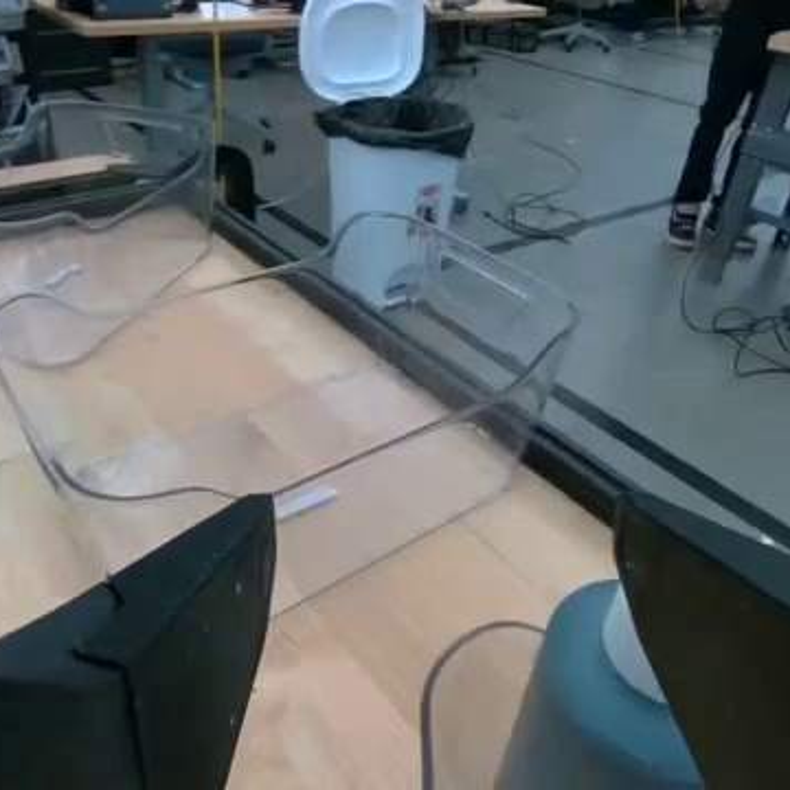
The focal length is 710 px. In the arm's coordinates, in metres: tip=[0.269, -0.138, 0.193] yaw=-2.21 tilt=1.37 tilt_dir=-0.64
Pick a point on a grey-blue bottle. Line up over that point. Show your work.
Grey-blue bottle: at (602, 703)
Where the gripper would land: below the image
Error right in the image: about 0.038 m
Error up in the image: about 0.006 m
Image right, in the arm's axes = (cos(yaw), sin(yaw)) = (cos(-2.21), sin(-2.21)) = (-0.597, -0.803)
Image up, in the arm's axes = (-sin(yaw), cos(yaw)) = (0.803, -0.597)
Move = error right * image right + error up * image up = 0.038 * (-0.597, -0.803) + 0.006 * (0.803, -0.597) = (-0.018, -0.034) m
Target = tip + move = (0.269, -0.138) + (-0.018, -0.034) = (0.251, -0.172) m
Length of the move = sqrt((-0.018)^2 + (-0.034)^2) = 0.038 m
Lined up already (within 0.02 m)? 0.038 >= 0.02, so no
